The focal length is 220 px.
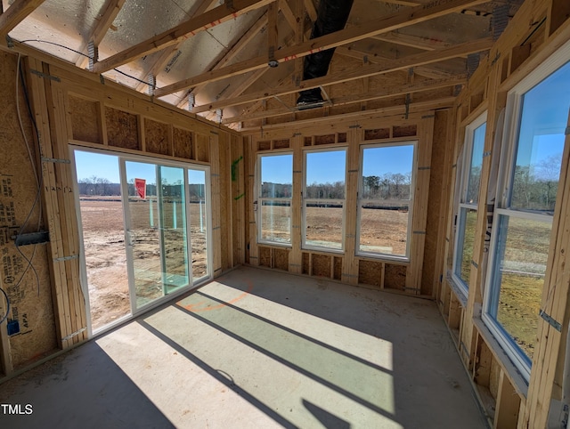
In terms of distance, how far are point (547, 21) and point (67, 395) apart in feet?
14.2

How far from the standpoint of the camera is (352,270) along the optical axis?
4039 millimetres

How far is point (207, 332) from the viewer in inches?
104

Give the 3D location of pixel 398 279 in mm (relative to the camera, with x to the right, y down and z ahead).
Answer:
(1986, 1129, 3783)

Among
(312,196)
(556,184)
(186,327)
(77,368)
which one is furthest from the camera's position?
(312,196)

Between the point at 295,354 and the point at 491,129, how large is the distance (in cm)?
282

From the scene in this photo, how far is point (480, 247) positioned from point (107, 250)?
7.18 m

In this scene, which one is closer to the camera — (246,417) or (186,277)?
(246,417)

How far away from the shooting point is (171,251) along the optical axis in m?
3.49

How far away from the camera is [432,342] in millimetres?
2512

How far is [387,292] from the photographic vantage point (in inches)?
148

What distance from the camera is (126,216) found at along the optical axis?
9.23ft

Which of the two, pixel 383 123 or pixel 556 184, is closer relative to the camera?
pixel 556 184

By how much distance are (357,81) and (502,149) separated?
2.65 m

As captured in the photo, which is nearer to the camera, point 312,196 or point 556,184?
point 556,184

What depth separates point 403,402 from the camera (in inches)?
69.7

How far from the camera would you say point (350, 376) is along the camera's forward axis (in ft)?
6.66

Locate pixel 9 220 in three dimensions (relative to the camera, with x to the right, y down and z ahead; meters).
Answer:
(-2.56, 0.05, 2.01)

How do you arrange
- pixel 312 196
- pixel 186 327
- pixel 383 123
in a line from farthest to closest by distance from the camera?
pixel 312 196, pixel 383 123, pixel 186 327

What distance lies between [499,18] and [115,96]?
4.01 meters

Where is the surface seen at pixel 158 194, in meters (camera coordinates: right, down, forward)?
(-1.91, -0.30, 3.28)

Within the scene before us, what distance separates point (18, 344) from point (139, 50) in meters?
3.03

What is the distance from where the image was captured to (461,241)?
2814mm
